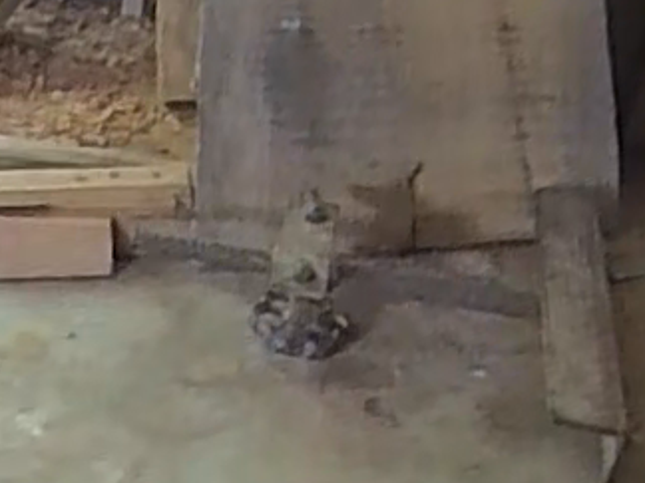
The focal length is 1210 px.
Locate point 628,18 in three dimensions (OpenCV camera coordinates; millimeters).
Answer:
(247, -181, 1006)

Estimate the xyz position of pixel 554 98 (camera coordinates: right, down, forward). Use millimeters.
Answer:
(186, -116, 994)

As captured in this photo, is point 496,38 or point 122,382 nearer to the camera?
point 122,382

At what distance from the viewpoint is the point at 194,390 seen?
2.846 feet

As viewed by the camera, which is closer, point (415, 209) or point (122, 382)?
point (122, 382)

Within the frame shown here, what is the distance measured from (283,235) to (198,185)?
0.115m

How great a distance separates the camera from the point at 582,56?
3.259 feet

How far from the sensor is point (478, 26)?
3.199ft

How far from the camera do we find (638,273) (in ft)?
3.160

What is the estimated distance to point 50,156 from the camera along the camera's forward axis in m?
1.047

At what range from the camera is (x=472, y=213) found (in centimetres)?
99.0

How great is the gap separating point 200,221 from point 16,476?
269 millimetres

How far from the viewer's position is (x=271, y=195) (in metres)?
0.955

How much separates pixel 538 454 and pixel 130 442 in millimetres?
271

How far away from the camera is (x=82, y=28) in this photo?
135.0cm

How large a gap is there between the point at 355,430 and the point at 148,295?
221 mm

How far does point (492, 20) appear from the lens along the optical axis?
978mm

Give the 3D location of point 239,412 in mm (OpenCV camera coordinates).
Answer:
(-58, 120, 848)

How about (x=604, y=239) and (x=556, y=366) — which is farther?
(x=604, y=239)

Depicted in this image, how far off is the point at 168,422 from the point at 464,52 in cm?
38.1

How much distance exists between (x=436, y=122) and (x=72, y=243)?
1.025 feet
